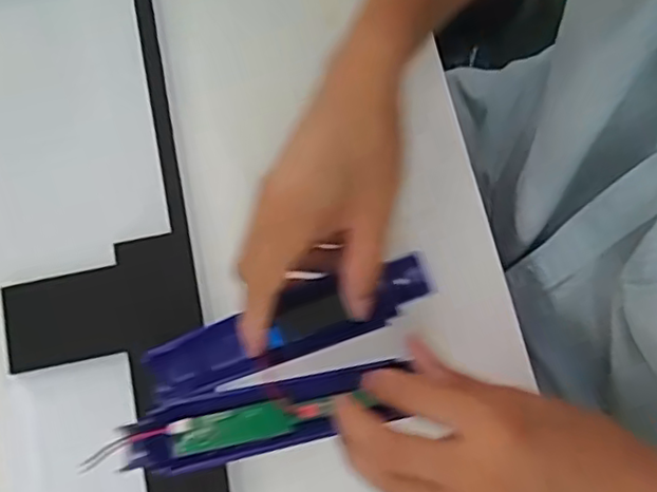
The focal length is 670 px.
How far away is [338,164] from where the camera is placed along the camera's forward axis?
33.5 centimetres

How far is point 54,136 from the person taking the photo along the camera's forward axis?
507 millimetres

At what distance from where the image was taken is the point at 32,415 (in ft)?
1.49

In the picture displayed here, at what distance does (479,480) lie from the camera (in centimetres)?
30.3

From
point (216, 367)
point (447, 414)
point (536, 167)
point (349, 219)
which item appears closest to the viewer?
point (447, 414)

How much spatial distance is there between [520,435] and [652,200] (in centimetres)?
14.5

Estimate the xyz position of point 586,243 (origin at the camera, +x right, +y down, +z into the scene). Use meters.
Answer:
(0.161, -0.002, 0.418)

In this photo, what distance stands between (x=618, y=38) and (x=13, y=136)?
1.365 feet

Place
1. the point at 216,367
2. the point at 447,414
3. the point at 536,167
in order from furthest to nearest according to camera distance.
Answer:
the point at 536,167, the point at 216,367, the point at 447,414

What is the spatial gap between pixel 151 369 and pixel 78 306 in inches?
3.97

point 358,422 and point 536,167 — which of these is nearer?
point 358,422

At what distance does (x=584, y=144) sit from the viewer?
0.38m

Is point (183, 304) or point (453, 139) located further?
point (453, 139)

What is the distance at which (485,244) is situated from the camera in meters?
0.55

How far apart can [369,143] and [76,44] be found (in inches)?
12.09

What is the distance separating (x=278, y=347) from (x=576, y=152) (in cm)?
20.7

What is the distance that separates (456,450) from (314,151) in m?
0.16

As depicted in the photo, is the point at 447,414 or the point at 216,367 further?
the point at 216,367

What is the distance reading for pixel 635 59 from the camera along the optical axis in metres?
0.31

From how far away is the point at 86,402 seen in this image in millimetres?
453

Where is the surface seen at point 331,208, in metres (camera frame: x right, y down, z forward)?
(0.001, -0.019, 0.341)

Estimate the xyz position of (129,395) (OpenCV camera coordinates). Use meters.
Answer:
(-0.135, 0.101, 0.454)

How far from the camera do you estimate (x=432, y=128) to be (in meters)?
0.54
